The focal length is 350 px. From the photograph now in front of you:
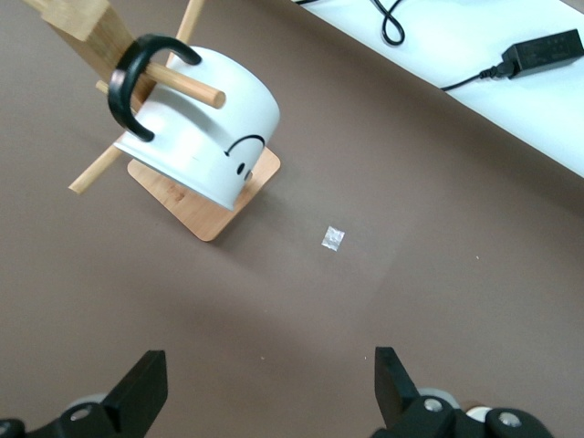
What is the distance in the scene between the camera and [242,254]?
503 mm

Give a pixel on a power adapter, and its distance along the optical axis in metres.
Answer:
(543, 53), 0.527 metres

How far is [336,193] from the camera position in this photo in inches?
20.36

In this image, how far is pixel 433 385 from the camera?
0.499 m

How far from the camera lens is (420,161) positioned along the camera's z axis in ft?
1.728

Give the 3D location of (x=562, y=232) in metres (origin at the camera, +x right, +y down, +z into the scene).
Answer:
(0.403, 0.014, 0.527)

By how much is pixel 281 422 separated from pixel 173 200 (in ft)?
1.122

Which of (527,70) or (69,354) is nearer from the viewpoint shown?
(69,354)

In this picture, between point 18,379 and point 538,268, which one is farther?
point 538,268

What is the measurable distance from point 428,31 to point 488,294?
0.414 metres

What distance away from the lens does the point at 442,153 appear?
0.529 m

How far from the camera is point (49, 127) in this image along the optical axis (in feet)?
1.658

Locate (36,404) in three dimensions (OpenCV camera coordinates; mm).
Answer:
(-347, 244, 470)

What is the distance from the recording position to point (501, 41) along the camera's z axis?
0.555 meters

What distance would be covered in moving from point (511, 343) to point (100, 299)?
23.18 inches

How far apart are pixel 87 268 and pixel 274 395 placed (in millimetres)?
315

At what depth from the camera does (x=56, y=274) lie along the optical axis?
0.487 meters

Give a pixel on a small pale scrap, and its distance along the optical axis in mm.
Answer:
(333, 238), 511 mm

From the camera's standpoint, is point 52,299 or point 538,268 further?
point 538,268
